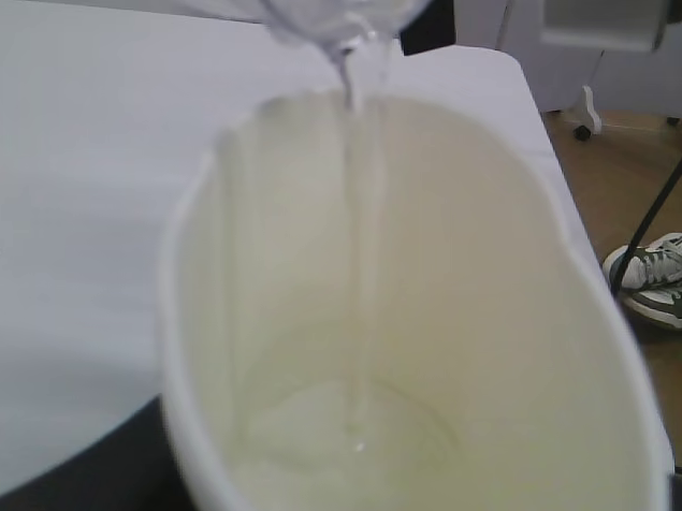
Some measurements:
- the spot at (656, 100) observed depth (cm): 168
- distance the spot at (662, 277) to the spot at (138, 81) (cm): 110
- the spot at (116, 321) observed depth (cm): 22
